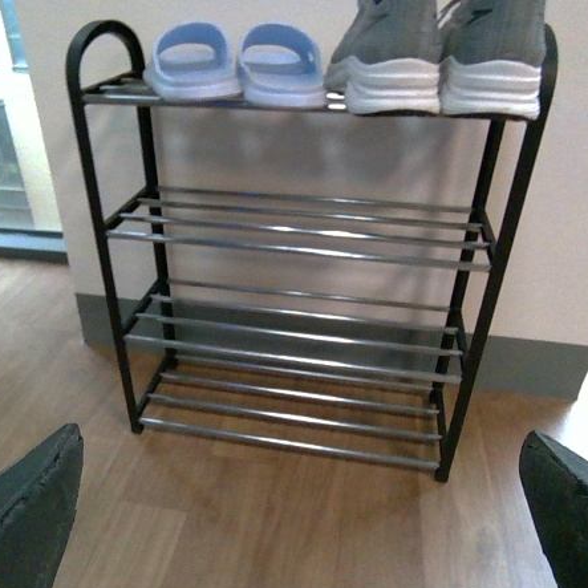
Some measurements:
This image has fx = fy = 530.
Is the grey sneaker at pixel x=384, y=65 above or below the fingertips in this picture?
Above

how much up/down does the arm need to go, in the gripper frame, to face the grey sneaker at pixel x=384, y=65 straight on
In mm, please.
Up 36 millimetres

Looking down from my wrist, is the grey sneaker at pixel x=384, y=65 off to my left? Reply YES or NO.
NO

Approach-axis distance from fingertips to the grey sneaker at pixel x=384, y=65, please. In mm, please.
Roughly 437 millimetres

